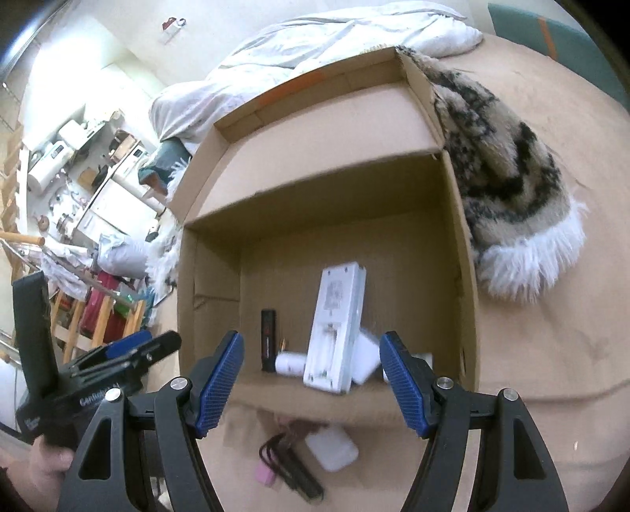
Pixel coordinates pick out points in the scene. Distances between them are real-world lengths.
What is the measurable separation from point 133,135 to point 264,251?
3261 mm

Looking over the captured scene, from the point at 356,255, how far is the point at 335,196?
0.08m

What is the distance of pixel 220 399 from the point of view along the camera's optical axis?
3.08 inches

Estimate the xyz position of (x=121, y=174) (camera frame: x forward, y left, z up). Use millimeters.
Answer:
(1945, 2177, 1120)

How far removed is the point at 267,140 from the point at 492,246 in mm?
277

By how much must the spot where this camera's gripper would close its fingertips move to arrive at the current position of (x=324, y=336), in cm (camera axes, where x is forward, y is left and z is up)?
(9.9, -1.0, -2.5)

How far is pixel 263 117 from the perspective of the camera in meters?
0.30

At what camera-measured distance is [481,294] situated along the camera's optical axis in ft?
0.68

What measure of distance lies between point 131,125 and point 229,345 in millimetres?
3437

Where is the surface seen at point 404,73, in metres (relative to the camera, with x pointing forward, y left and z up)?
(0.195, -0.106, 0.233)

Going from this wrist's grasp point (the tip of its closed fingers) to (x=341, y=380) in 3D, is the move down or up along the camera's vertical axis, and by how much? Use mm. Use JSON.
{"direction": "down", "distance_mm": 57}

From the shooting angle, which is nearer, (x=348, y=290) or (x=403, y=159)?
(x=403, y=159)

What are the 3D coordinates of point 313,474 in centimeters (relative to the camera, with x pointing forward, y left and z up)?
(19.7, 0.0, -22.0)

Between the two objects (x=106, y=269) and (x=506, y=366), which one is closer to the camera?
(x=506, y=366)

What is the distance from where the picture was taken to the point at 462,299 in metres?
0.15

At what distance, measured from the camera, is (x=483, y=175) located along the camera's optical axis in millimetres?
209

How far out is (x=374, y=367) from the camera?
0.704ft

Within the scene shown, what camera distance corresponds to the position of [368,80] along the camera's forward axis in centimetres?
22.6

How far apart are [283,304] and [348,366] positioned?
0.13 m

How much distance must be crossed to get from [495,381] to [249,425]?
28.7cm

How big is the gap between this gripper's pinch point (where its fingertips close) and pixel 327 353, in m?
0.10

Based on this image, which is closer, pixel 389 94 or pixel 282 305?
pixel 389 94

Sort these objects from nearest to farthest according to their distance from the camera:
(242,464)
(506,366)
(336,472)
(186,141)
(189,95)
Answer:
(506,366), (336,472), (242,464), (189,95), (186,141)

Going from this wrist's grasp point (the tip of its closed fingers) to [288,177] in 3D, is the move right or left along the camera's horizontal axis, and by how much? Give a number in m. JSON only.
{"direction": "left", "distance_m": 0.022}

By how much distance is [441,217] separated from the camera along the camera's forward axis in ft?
0.73

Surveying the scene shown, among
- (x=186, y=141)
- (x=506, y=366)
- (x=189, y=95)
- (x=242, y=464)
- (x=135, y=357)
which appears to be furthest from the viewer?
(x=186, y=141)

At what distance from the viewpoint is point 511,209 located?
0.645 feet
